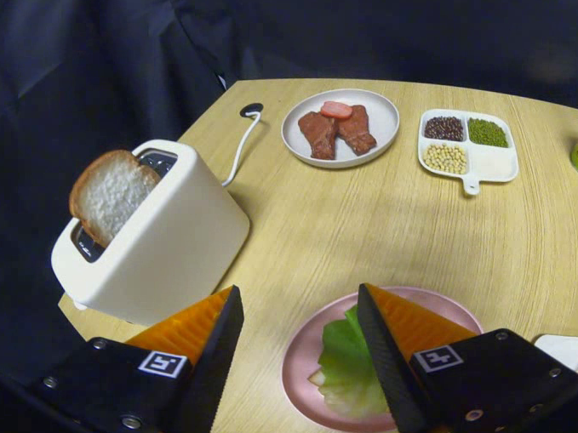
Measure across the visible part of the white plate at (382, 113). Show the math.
True span ≈ 20.4 cm
Edge pixels: (282, 128), (397, 128)
Span in the image = 397 - 282 = 115 px
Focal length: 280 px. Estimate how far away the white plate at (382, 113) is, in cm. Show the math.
Depth = focal length * true span / span in the image = 280 * 20.4 / 115 = 49.7 cm
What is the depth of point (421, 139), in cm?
39.9
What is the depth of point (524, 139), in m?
0.36
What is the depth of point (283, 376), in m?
0.20
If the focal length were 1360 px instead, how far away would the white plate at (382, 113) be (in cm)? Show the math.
Depth = focal length * true span / span in the image = 1360 * 20.4 / 115 = 241.3 cm
